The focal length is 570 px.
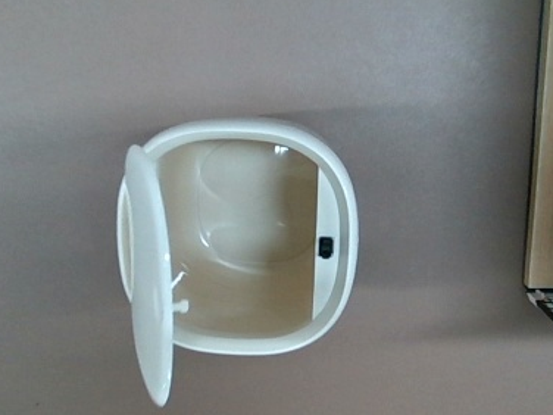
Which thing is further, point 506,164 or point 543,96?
point 506,164

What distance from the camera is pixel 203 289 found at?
16.77 inches

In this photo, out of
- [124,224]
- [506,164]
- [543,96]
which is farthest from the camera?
[506,164]

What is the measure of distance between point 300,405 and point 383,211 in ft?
0.597

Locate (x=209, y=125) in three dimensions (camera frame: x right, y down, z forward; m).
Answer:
(-0.035, -0.042, 0.301)

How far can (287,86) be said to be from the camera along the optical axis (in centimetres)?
42.4

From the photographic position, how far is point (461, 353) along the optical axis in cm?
45.3

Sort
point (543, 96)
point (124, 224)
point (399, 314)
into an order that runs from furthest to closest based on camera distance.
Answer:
point (399, 314), point (543, 96), point (124, 224)

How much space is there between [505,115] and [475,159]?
3.7cm

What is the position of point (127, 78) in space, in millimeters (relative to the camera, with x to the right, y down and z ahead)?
(-111, -95, 433)

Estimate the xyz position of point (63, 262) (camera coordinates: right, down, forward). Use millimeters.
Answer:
(-174, 46, 467)

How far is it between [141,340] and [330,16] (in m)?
0.266

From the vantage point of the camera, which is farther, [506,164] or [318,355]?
[318,355]

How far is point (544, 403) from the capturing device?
0.456 metres

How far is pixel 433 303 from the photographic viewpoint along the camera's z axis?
44.7 centimetres

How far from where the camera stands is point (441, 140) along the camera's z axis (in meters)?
0.422

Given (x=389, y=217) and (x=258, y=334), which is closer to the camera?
(x=258, y=334)

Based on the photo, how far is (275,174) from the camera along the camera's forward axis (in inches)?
17.08

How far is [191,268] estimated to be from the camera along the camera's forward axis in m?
0.438

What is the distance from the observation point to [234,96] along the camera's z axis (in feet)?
1.406

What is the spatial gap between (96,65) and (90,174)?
0.082 meters

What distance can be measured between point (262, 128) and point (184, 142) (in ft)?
0.138

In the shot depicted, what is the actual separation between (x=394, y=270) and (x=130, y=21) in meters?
0.272
